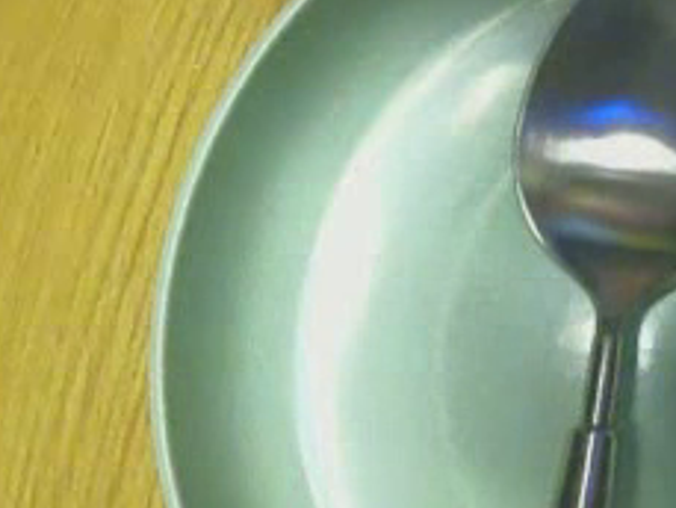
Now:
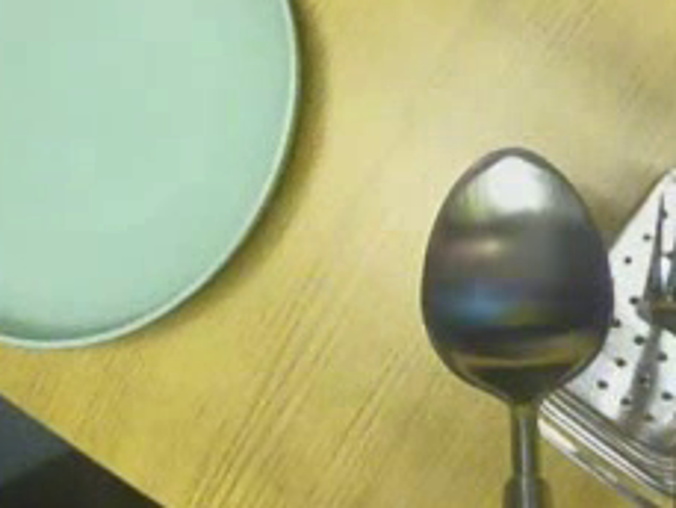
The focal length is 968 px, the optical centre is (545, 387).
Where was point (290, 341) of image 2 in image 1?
out of view
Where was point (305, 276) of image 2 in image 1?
out of view
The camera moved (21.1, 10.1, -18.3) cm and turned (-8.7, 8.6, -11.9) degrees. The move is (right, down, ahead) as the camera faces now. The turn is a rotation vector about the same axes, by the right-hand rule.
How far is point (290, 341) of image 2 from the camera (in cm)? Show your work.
Match in image 1: out of view, so can't triangulate
Depth ≈ 35.7 cm
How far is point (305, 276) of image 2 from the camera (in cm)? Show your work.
Match in image 1: out of view, so can't triangulate
Depth ≈ 35.4 cm
